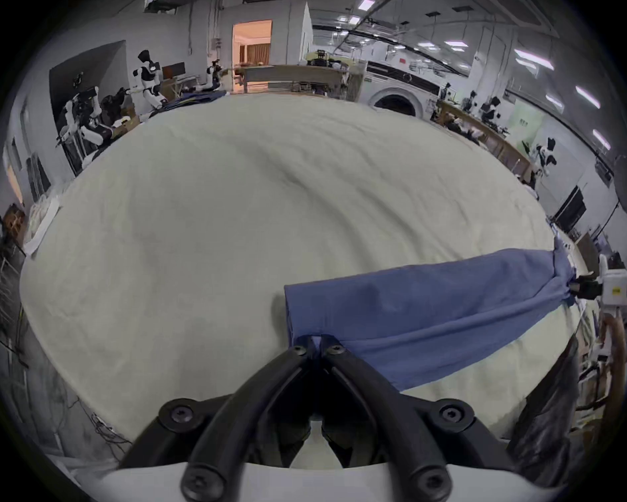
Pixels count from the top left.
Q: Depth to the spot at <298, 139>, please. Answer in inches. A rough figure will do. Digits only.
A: 11
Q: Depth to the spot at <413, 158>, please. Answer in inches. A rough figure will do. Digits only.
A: 12
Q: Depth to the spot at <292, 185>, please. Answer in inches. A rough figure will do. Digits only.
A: 8
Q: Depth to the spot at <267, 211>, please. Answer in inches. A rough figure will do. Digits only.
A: 7
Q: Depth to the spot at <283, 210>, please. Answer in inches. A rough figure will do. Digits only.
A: 7
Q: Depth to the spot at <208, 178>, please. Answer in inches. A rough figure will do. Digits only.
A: 8
